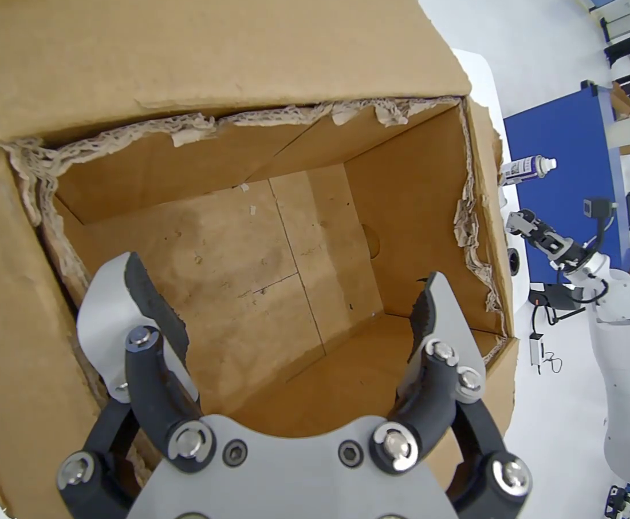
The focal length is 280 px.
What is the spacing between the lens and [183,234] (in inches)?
9.32

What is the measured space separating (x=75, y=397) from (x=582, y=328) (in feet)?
12.891

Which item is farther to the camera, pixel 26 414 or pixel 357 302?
pixel 357 302

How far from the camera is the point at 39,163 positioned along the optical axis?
8.1 cm

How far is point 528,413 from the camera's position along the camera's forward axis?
7.237 ft

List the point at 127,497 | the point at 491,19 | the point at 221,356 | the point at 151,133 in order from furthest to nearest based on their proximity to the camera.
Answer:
the point at 491,19 → the point at 221,356 → the point at 151,133 → the point at 127,497

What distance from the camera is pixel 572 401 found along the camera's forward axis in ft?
8.680

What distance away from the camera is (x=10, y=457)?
0.072 metres

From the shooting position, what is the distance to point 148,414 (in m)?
0.061

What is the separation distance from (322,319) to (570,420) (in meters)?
3.714

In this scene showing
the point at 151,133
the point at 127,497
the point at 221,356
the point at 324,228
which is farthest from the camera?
the point at 324,228

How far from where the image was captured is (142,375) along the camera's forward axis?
0.222ft

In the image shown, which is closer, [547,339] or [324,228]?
[324,228]

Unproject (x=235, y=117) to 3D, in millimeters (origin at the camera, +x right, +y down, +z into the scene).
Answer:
(-36, -64, 121)

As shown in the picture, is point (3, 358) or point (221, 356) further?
point (221, 356)

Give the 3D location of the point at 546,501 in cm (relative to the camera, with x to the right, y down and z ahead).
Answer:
(222.6, 230.7, 243.7)

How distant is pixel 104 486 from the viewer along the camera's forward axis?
2.27 inches

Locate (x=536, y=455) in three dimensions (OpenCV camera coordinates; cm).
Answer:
(190.1, 167.0, 226.3)

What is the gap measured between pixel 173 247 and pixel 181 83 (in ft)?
0.522

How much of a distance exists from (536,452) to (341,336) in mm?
3107

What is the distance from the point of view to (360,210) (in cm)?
35.0

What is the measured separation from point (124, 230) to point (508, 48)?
11.002 ft

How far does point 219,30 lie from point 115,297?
4.75 inches
